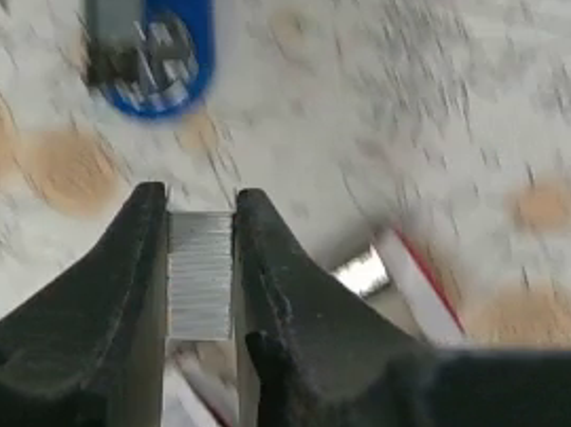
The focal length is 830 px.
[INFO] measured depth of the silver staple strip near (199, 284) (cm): 16.1
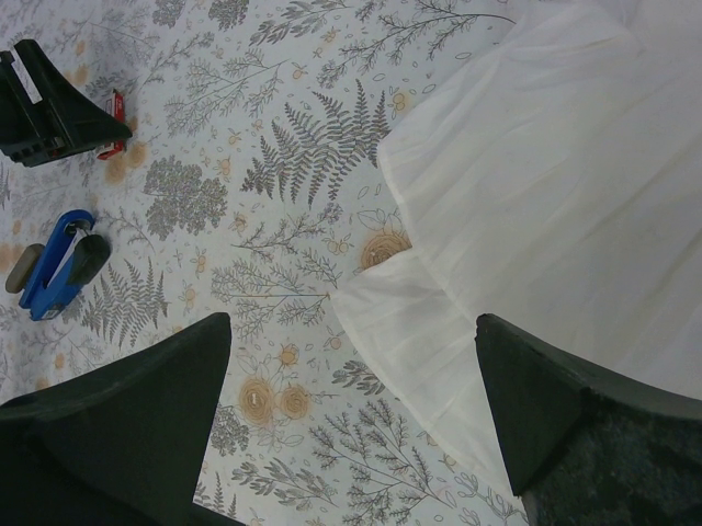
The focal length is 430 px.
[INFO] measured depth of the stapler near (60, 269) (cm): 49.1
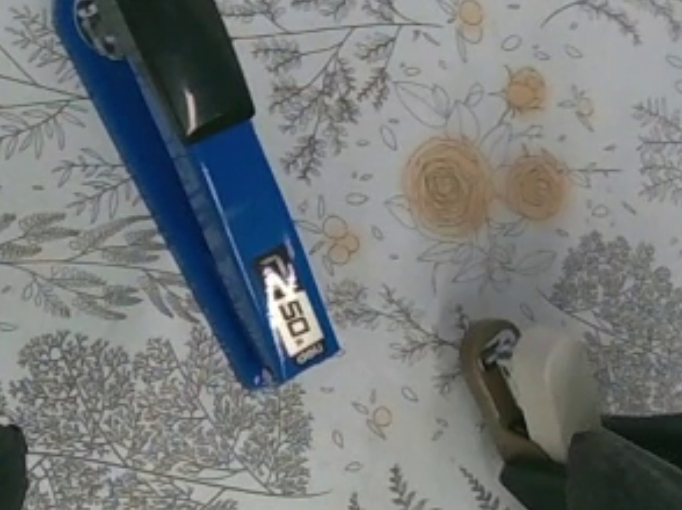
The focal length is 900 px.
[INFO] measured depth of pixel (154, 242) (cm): 30.6
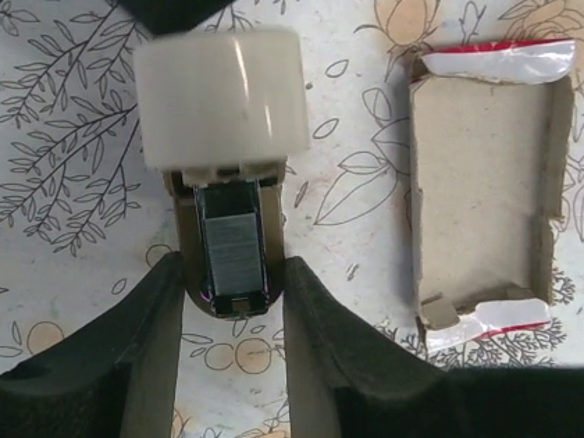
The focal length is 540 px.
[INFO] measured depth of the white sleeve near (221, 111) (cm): 10.2
